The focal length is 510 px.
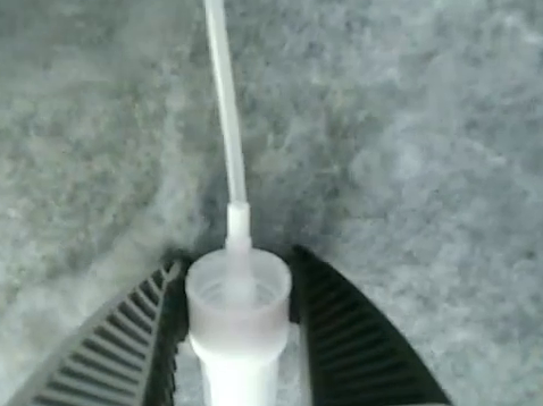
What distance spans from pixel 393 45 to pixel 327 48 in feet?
0.049

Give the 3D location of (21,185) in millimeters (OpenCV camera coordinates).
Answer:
(-62, -4, 126)

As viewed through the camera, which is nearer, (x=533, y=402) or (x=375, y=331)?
(x=375, y=331)

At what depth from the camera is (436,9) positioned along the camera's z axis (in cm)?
11.7

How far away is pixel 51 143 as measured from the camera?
12.3 centimetres

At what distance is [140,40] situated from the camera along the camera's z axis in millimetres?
117

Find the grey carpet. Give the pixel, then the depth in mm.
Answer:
[442, 106], 123 mm

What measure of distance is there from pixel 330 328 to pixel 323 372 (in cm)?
1.2

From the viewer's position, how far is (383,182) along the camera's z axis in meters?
0.129

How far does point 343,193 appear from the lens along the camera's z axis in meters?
0.129

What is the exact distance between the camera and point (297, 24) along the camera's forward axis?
0.117 meters

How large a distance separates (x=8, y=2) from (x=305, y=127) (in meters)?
0.072

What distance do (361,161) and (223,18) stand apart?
47 mm

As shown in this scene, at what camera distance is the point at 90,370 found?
9.1cm

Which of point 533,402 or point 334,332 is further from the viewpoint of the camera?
point 533,402

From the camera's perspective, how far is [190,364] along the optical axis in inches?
5.39

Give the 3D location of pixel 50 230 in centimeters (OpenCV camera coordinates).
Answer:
(-5.6, 0.7, 13.0)
